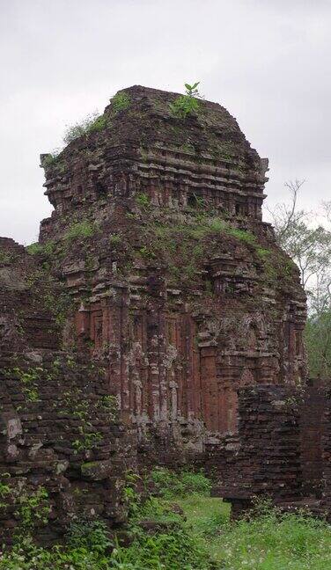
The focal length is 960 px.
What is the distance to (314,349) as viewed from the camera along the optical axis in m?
40.0

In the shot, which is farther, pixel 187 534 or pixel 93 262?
pixel 93 262

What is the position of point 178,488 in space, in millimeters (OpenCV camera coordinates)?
(276, 4412, 20797)

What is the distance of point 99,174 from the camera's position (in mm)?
24406

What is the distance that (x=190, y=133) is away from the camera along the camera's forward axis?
2573 cm

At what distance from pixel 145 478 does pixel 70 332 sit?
1026 cm

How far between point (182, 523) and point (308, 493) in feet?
18.5

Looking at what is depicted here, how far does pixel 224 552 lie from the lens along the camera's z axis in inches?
487

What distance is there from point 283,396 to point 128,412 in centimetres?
555

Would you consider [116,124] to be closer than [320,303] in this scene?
Yes

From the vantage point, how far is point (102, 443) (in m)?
10.2

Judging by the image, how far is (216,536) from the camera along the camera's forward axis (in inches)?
581

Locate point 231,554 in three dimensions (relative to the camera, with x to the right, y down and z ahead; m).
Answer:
(0.83, 3.39, 12.09)

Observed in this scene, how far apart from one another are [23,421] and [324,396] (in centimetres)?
762

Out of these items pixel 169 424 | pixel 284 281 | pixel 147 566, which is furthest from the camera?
pixel 284 281

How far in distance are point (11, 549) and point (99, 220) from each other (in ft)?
50.5

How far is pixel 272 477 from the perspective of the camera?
16000 mm

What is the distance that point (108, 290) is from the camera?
71.5 ft

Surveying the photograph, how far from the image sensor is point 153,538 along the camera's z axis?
1011cm

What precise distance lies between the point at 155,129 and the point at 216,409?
741 centimetres

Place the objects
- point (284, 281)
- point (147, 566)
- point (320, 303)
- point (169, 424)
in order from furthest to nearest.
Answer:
1. point (320, 303)
2. point (284, 281)
3. point (169, 424)
4. point (147, 566)

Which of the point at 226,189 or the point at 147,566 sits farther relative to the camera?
the point at 226,189

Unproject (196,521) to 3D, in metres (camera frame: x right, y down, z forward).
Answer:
(0.52, 3.94, 16.02)
